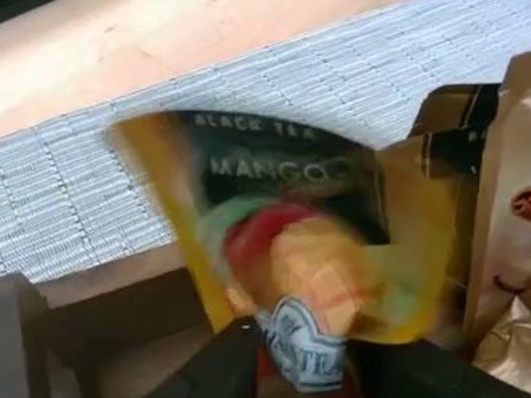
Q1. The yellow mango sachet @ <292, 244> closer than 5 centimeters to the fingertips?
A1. yes

